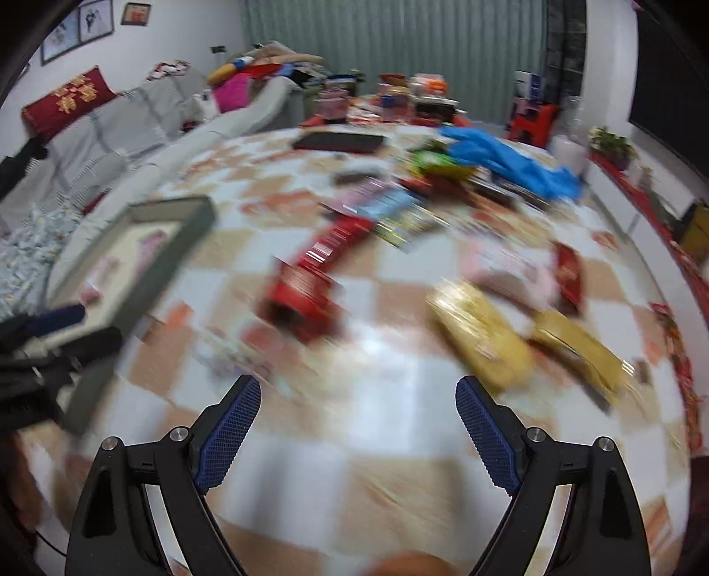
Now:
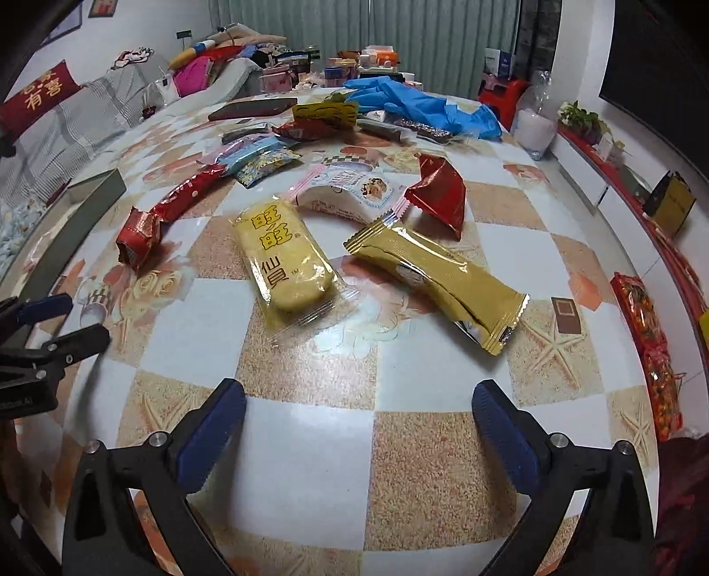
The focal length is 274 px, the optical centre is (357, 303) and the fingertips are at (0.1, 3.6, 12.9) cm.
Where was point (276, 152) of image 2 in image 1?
[418, 212]
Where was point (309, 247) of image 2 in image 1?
[514, 336]
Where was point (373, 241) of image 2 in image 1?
[547, 328]
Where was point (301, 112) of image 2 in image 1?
[433, 170]
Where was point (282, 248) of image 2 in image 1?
[497, 337]
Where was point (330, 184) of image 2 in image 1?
[505, 270]
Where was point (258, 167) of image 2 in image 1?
[407, 228]
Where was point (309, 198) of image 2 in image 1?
[484, 279]
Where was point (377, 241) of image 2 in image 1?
[550, 329]
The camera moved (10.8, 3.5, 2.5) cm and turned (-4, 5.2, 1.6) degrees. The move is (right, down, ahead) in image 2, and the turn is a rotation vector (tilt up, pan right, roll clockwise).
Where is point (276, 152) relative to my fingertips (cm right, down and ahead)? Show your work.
Same point in image 1: (418, 212)
Lens distortion: too large to triangulate
Estimated depth: about 21.9 cm
Right of the camera: about -7.5 cm
Down from the camera: about -14.0 cm
Offset = (right, down, depth) - fingertips = (-7.5, -14.0, 21.9) - (0.1, 3.6, 12.9) = (-7.6, -17.6, 9.0) cm
Would closing now pinch that exact spot? no
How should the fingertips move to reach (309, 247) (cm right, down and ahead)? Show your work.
Same point in image 1: (514, 336)
Lens distortion: too large to triangulate
Estimated depth: about 13.4 cm
Right of the camera = (x - centre x) * depth / focal length = (309 - 357) * 13.4 / 274 = -2.3 cm
Down from the camera = (y - centre y) * depth / focal length = (247 - 303) * 13.4 / 274 = -2.7 cm
Offset = (right, down, depth) - fingertips = (-2.3, -2.7, 13.4) - (0.1, 3.6, 12.9) = (-2.4, -6.3, 0.5) cm
Would closing now pinch that exact spot? no
